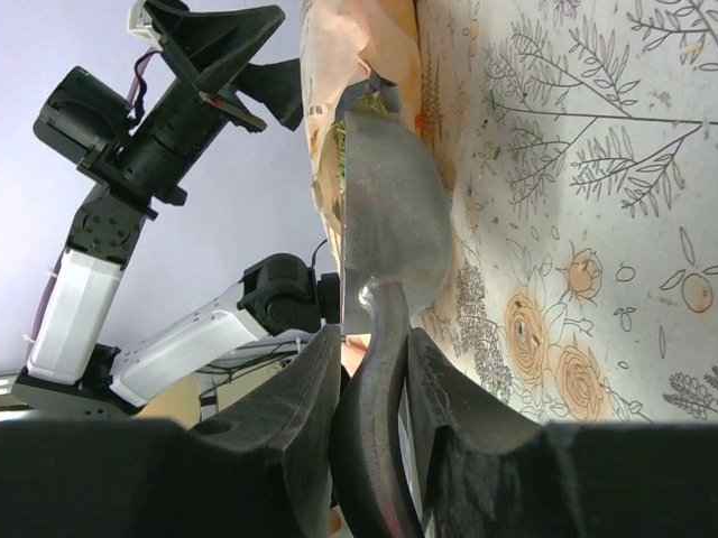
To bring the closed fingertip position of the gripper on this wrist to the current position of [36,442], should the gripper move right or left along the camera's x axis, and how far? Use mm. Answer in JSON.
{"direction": "left", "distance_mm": 26}

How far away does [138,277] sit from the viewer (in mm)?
859

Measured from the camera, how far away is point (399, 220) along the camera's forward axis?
0.168 metres

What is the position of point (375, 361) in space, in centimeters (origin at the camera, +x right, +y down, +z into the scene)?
(0.4, 2.4, 12.4)

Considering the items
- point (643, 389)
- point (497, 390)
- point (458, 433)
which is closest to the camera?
point (458, 433)

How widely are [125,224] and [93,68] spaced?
39.2cm

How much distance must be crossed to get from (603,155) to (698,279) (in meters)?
0.049

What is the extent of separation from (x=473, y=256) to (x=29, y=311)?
89.3cm

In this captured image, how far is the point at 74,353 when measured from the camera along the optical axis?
1.784ft

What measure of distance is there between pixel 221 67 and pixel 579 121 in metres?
0.303

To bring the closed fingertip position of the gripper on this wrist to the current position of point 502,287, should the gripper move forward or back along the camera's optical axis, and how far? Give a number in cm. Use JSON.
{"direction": "forward", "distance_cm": 7.6}

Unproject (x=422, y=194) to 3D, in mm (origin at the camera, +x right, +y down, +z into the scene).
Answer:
(23, -27, 173)

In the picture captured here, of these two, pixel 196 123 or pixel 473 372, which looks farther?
pixel 196 123

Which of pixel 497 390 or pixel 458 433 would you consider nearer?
pixel 458 433

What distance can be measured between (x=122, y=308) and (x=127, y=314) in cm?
1.3

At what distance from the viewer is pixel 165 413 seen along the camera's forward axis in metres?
0.918

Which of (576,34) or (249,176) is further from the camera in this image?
(249,176)

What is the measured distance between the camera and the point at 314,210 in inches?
33.67

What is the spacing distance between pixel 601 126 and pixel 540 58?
46 millimetres

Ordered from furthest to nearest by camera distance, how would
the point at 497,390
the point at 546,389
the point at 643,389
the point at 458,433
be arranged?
the point at 497,390
the point at 546,389
the point at 643,389
the point at 458,433

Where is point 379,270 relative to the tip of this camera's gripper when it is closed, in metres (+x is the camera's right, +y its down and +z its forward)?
(0.003, -0.019, 0.014)

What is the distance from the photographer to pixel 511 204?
20.8cm

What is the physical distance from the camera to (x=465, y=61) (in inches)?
9.64

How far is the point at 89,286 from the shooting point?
504 mm

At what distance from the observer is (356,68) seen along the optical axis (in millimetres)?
247

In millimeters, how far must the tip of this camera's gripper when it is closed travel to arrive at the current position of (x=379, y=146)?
68

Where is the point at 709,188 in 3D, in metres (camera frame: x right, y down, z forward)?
(0.079, -0.018, 0.105)
